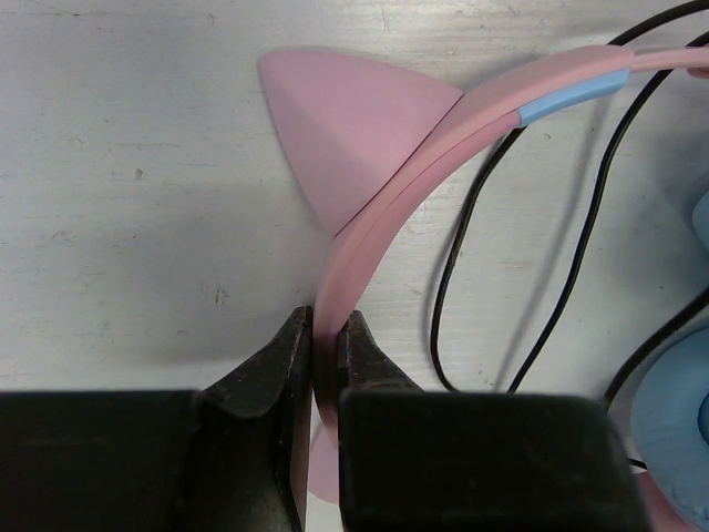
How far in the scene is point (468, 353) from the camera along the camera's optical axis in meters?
0.168

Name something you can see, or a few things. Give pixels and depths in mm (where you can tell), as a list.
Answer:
- thin black cable (576, 261)
- pink headband (410, 188): 102 mm

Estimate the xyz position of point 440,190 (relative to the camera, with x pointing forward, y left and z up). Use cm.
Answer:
(13.6, -2.9, 2.5)

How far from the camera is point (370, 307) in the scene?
0.503ft

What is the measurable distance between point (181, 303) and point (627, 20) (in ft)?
0.514

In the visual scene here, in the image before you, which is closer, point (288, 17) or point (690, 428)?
point (288, 17)

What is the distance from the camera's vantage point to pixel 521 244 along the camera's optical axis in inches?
5.85

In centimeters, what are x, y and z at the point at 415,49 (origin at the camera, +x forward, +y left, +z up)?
(11.6, -1.9, 5.9)

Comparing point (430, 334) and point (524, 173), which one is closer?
point (524, 173)

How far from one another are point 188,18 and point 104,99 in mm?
31

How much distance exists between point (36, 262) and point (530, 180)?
156mm

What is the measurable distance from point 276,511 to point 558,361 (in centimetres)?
14.3

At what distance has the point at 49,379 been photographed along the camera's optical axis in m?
0.151

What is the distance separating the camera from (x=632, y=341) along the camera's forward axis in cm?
17.6

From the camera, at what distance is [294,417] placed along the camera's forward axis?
79mm

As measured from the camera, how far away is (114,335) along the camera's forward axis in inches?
5.76

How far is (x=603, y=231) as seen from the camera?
0.150 m

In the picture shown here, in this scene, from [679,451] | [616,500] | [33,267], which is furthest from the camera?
[679,451]
